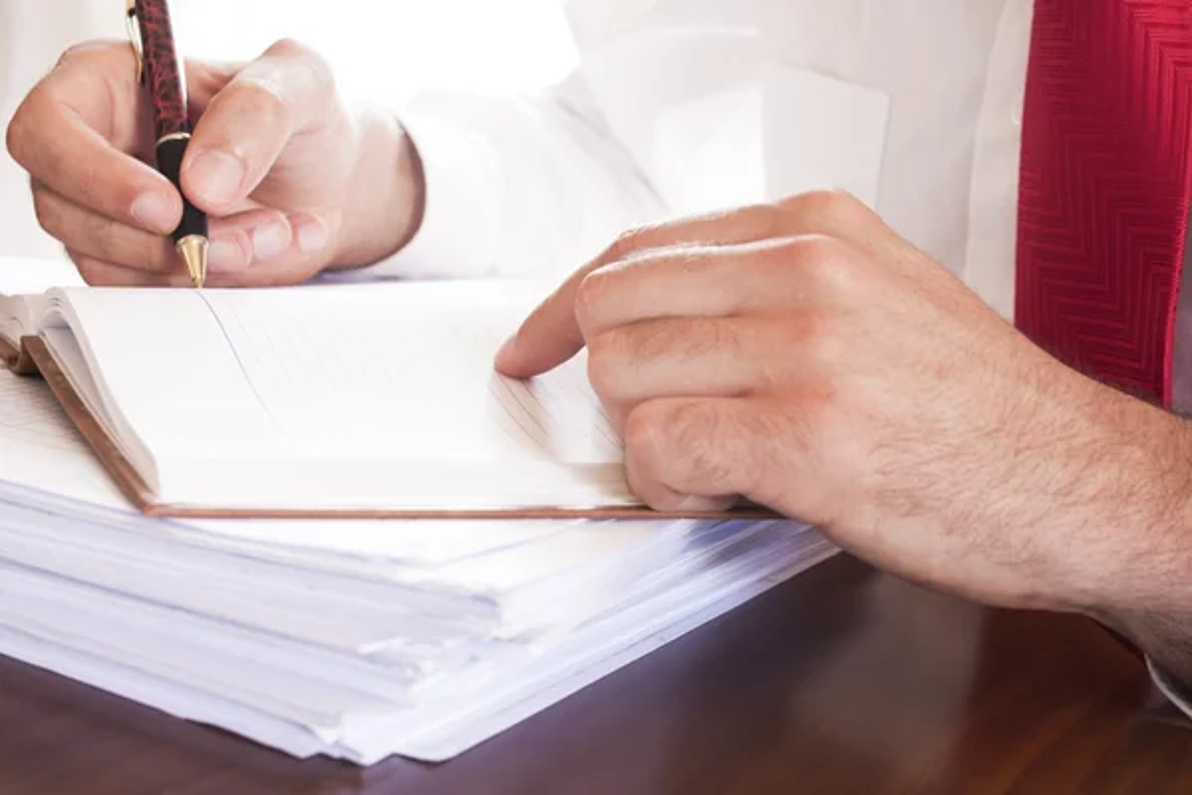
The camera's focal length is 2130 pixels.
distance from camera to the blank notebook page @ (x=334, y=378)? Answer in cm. 67.3 cm.
